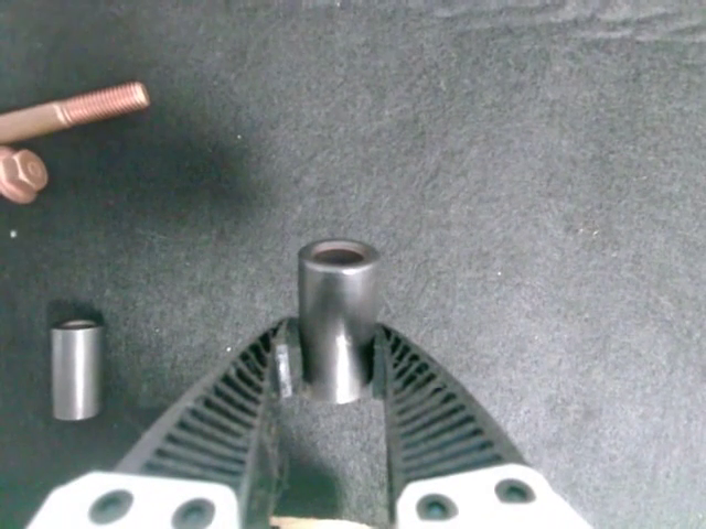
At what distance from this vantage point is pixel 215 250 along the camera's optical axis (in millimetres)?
193

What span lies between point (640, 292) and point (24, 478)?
0.851ft

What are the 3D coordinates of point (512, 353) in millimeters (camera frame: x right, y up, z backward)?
(59, -35, -199)

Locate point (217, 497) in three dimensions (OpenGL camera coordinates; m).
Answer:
(-0.022, -0.034, -0.073)

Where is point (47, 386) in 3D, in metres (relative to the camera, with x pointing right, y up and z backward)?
(-0.126, -0.048, -0.198)

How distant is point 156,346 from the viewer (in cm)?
19.7

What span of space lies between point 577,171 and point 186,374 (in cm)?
17.2

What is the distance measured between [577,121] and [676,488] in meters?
0.157

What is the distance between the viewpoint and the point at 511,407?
0.202 meters

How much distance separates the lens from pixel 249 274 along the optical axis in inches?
7.65

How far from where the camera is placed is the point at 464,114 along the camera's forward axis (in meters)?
0.189

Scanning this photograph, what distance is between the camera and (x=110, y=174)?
0.189 m

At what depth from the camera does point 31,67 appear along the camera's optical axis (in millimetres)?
185

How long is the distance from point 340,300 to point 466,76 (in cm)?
11.5

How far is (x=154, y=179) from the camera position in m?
0.189

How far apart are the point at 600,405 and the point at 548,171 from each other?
0.097 m

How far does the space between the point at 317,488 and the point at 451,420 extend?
0.433 feet

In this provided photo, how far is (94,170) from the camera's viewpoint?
18.9 centimetres
